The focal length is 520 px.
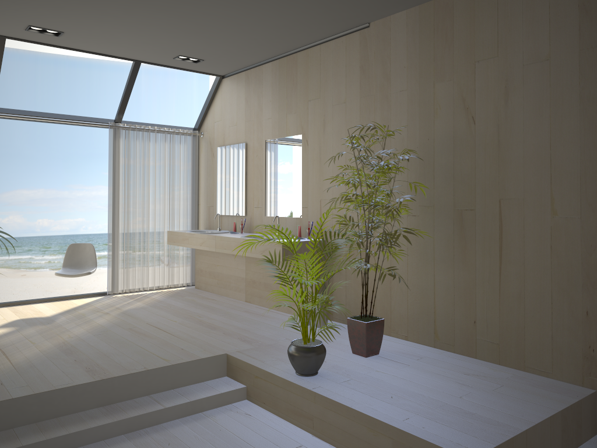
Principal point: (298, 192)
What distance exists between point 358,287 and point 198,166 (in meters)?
3.29

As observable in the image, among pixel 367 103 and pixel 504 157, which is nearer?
pixel 504 157

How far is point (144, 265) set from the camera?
652cm

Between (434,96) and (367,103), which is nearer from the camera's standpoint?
(434,96)

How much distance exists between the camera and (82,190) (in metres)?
15.6

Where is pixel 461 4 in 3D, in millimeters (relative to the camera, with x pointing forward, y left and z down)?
(3915, -1236, -1430)

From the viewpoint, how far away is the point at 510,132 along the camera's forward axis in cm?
360

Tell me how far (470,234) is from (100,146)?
14.2 metres

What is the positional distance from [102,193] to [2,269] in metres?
3.40

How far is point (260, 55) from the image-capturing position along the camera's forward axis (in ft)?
18.6

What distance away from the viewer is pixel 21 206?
48.6ft

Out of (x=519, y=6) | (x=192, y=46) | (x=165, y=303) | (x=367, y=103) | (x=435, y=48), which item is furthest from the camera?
(x=165, y=303)

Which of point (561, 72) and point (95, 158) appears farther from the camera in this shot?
point (95, 158)

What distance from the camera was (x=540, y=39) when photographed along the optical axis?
344cm

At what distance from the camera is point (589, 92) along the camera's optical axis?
3.20m

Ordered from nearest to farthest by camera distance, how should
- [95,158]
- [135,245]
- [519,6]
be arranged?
1. [519,6]
2. [135,245]
3. [95,158]

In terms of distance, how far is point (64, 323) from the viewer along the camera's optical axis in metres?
4.84

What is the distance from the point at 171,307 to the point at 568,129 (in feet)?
13.7

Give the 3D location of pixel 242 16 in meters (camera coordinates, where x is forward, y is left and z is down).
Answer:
(4.48, 0.49, -1.53)

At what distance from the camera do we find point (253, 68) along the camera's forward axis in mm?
6080

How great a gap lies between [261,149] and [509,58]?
3.03m

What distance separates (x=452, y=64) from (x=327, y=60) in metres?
1.46

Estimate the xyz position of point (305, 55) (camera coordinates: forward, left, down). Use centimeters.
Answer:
(534, -7, -142)
